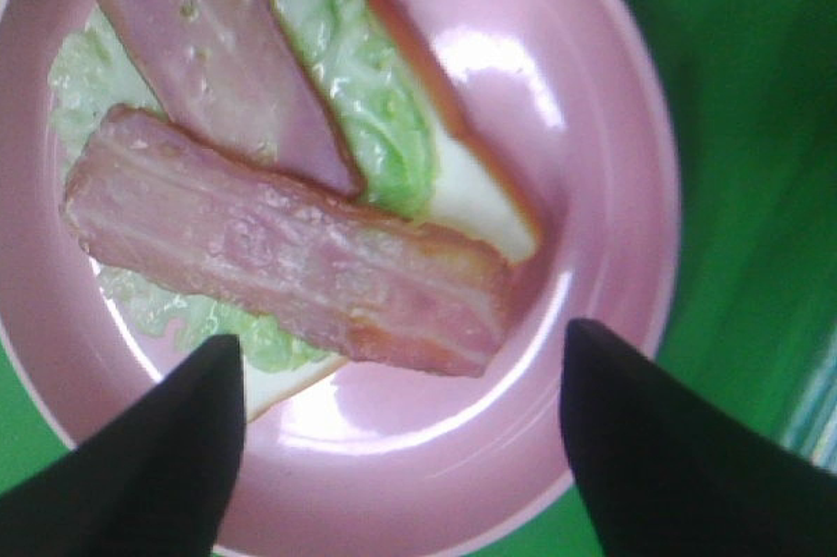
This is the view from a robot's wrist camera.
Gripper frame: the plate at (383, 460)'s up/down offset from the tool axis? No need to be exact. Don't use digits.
down by eighty-one millimetres
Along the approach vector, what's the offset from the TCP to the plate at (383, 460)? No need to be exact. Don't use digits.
seventy-two millimetres
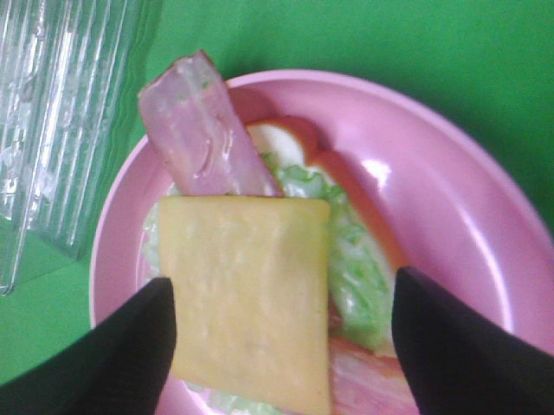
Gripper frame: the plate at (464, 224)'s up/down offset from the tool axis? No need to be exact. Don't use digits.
up by four millimetres
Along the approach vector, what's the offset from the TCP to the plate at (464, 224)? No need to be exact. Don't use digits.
forty-three millimetres
